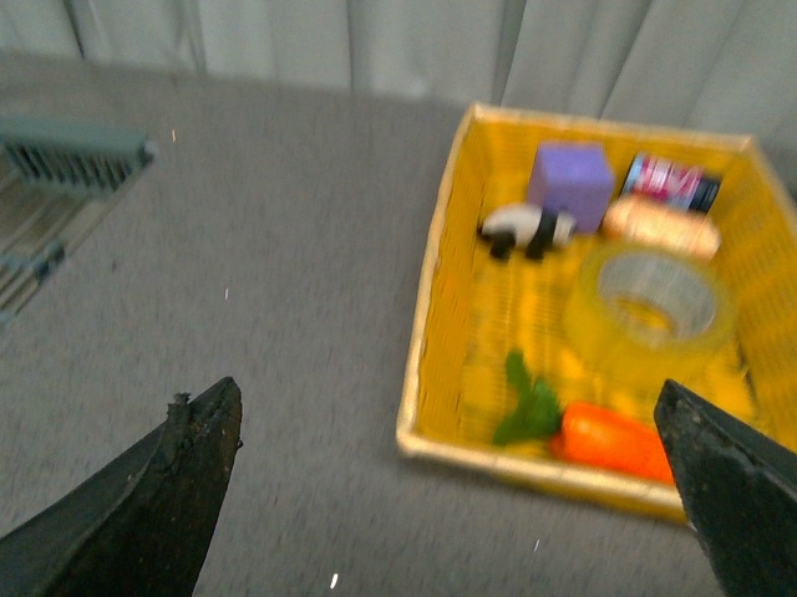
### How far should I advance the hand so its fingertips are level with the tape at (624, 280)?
~0.287m

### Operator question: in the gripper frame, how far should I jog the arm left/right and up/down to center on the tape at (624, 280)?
right 0.178m / down 0.120m

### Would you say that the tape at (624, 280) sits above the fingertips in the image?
yes

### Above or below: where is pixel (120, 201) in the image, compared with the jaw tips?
above

